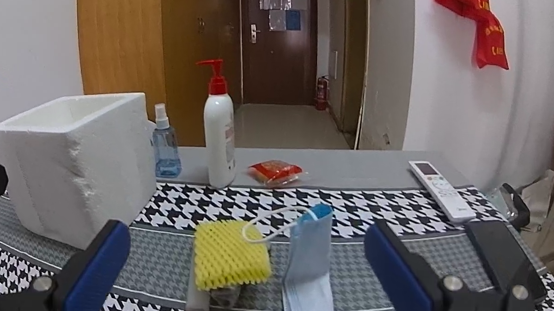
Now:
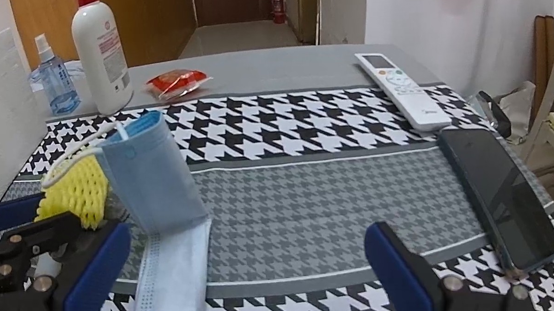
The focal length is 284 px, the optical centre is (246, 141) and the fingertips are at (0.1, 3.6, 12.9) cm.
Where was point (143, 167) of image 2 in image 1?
[316, 238]
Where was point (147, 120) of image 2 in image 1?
[321, 210]
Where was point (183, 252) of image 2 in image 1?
[316, 293]
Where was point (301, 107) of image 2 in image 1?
[373, 203]
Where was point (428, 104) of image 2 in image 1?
[461, 203]
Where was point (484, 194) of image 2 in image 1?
[495, 263]
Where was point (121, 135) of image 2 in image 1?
[312, 218]
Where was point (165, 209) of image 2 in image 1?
[306, 266]
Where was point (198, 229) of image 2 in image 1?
[323, 280]
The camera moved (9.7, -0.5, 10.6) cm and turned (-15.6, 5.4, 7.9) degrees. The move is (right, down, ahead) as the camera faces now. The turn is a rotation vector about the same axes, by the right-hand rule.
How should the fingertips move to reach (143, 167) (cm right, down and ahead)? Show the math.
In image 1: (316, 238)
Lens distortion: too large to triangulate
Depth: about 13.9 cm
Right of the camera: about -5.3 cm
Down from the camera: about 1.3 cm
Offset = (right, down, depth) - fingertips = (-5.3, 1.3, 13.9) - (0.1, 3.6, 12.9) = (-5.4, -2.3, 1.0) cm
Between the fingers? no
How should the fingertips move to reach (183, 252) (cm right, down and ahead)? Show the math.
In image 1: (316, 293)
Lens distortion: too large to triangulate
Depth: about 16.5 cm
Right of the camera: about -4.0 cm
Down from the camera: about 6.9 cm
Offset = (right, down, depth) - fingertips = (-4.0, 6.9, 16.5) - (0.1, 3.6, 12.9) = (-4.1, 3.3, 3.6) cm
Between the fingers? no
